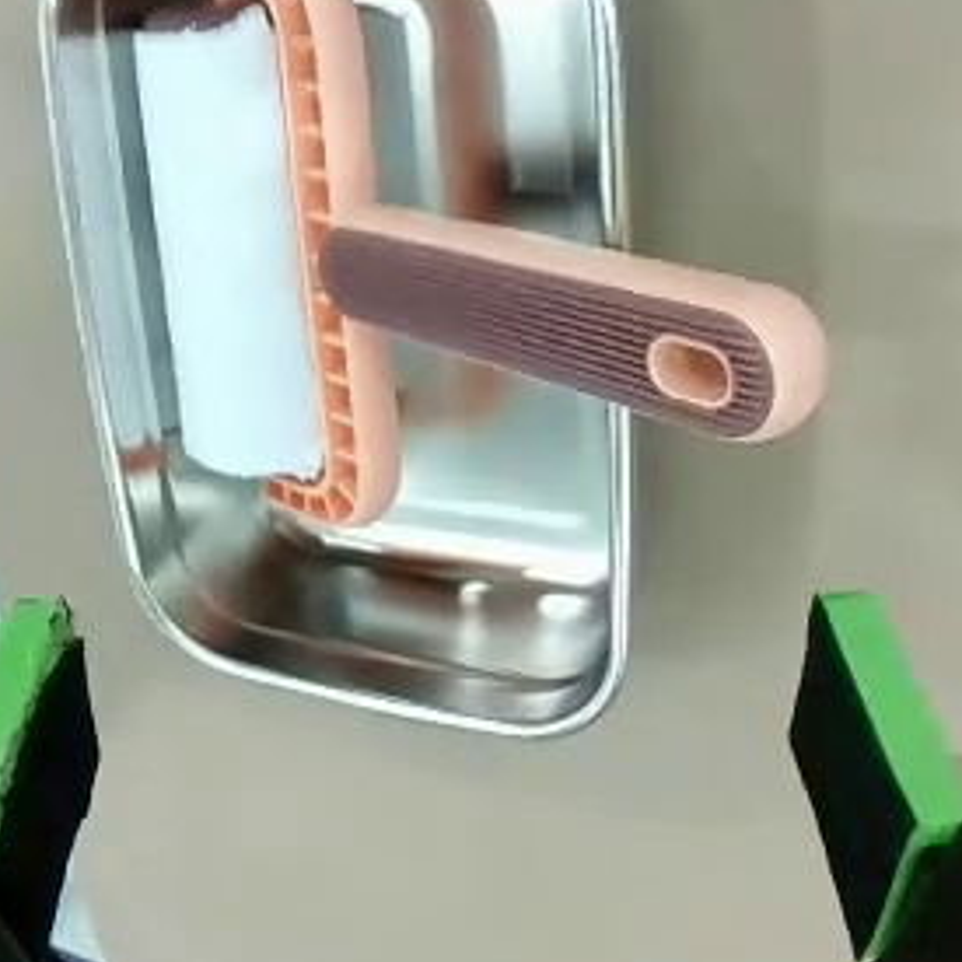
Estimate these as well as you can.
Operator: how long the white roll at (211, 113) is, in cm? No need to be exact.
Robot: 10 centimeters end to end.
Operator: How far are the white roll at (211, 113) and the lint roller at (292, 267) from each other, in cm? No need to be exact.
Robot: I'd say 4 centimeters.
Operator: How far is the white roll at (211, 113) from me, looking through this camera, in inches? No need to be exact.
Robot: Maybe 10 inches.
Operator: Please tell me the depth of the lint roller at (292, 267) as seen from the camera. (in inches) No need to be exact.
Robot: I'd say 11 inches.
